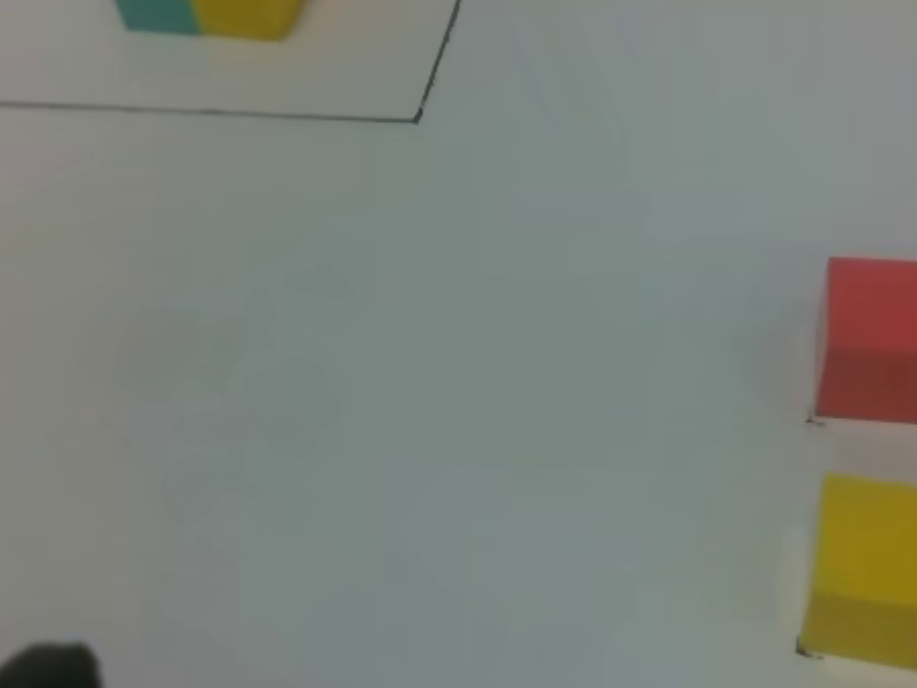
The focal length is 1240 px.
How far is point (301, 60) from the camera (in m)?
0.59
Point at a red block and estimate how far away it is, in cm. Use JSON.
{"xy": [885, 352], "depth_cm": 40.4}
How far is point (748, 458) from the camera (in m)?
0.43
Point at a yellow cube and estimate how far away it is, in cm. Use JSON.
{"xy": [889, 556], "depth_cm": 35.7}
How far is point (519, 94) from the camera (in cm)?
56.1
